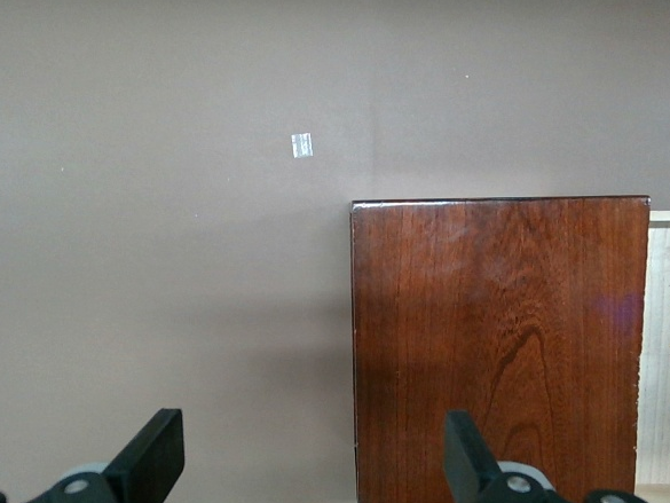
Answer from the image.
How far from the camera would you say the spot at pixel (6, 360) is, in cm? It's about 60.3 cm away.
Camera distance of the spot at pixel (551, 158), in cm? About 57.4 cm.
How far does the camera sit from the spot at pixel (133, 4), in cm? That's 55.9 cm.
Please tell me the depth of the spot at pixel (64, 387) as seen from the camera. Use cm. The depth is 60.7 cm.
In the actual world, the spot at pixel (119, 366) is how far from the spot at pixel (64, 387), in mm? Roughly 83 mm in a straight line.
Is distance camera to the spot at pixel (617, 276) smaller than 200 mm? no
